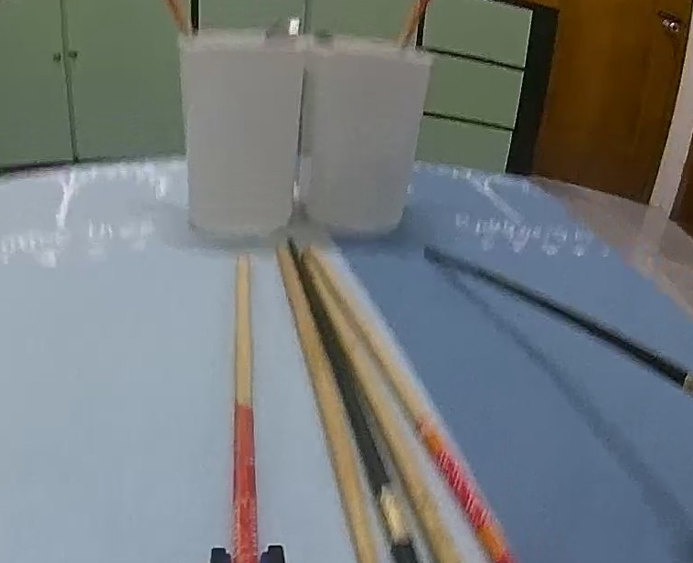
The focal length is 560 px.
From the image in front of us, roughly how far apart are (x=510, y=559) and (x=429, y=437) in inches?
2.37

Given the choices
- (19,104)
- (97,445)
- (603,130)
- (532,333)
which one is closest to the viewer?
(97,445)

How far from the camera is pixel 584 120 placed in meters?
2.460

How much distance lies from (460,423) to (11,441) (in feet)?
0.595

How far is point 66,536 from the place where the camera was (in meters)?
0.149

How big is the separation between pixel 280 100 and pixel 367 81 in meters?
0.052

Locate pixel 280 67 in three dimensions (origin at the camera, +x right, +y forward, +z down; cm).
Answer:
(-3.3, 30.7, -12.5)

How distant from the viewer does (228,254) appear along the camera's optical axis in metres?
0.328

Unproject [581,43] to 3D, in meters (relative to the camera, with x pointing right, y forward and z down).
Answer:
(1.102, 2.279, -1.146)

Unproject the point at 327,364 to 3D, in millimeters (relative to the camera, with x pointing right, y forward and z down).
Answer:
(-8, 240, 36)

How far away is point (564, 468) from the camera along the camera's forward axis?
21.0 centimetres

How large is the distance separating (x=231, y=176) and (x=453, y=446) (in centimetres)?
20.8

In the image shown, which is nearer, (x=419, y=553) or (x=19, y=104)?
(x=419, y=553)

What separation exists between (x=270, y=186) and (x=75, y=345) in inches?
6.29

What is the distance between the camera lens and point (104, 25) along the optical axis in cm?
169.4

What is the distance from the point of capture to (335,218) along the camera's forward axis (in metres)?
0.373

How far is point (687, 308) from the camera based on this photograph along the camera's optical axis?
1.649 meters

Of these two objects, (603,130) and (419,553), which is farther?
(603,130)

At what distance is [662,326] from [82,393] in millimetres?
352

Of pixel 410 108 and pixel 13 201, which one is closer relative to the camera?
pixel 410 108

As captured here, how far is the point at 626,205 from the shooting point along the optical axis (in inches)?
99.47

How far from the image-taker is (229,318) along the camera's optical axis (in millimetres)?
268

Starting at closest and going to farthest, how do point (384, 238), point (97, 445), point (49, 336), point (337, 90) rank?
point (97, 445) < point (49, 336) < point (337, 90) < point (384, 238)
